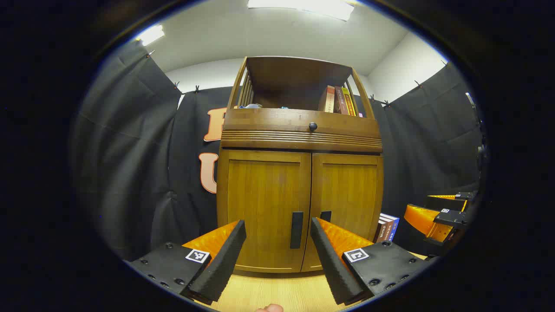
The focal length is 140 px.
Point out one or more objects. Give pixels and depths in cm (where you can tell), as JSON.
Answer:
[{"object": "wooden floor", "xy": [277, 292]}, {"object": "shoe cabinet", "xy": [299, 173], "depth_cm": 38.7}]

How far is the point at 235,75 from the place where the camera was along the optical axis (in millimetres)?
1252

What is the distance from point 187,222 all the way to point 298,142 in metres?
1.052

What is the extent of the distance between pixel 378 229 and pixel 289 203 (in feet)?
1.291

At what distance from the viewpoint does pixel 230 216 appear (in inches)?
14.36

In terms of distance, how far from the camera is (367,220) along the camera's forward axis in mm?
376

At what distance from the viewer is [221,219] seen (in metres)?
0.361

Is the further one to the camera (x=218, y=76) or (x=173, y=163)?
(x=218, y=76)

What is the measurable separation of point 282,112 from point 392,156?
122.4 cm

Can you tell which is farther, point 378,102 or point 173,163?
point 378,102

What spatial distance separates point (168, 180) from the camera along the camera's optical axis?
0.771 metres

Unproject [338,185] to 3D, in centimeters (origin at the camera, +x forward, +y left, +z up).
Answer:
(38.8, -19.2, -9.3)

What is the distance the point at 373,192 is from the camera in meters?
0.388

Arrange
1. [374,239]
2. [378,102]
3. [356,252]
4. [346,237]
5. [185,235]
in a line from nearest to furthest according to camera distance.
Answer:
[356,252], [346,237], [374,239], [185,235], [378,102]

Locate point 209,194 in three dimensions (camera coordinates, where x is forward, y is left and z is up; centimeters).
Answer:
(87.9, 47.7, -28.9)

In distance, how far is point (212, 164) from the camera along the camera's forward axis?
34.76 inches

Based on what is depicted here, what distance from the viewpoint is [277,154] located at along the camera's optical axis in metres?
0.391

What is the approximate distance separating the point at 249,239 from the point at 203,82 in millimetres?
1784
